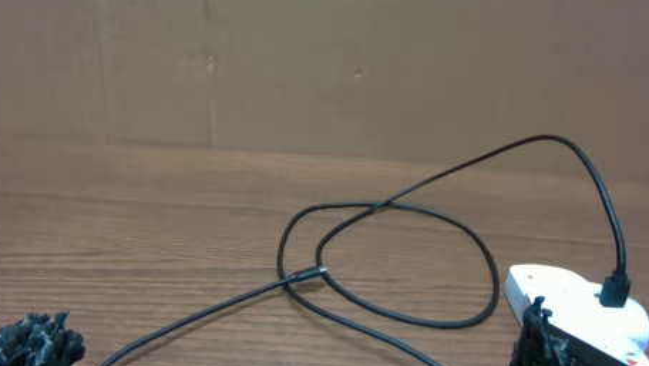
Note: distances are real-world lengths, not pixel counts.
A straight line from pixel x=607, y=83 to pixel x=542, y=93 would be 0.075 meters long.
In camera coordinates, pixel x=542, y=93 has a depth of 0.595 meters.
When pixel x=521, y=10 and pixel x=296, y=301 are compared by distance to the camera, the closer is pixel x=296, y=301.
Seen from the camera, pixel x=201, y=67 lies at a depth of 0.595 meters.
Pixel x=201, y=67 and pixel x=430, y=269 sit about 0.385 meters from each other.
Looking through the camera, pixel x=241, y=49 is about 0.583 meters away.
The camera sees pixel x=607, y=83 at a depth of 0.587 meters.
